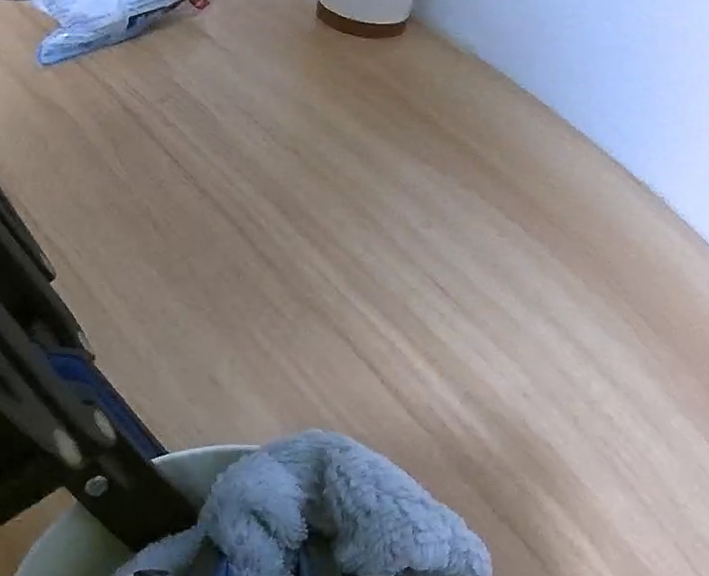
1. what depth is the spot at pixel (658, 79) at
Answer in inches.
15.0in or so.
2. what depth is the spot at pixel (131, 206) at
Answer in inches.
12.0in or so.
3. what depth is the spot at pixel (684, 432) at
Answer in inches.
11.3in or so.
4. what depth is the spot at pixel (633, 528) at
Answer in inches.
9.7in or so.
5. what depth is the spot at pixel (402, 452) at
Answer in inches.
9.8in or so.
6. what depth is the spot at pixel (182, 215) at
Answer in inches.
12.1in or so.
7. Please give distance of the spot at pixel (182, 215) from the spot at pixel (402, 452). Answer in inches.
My estimate is 5.9in.
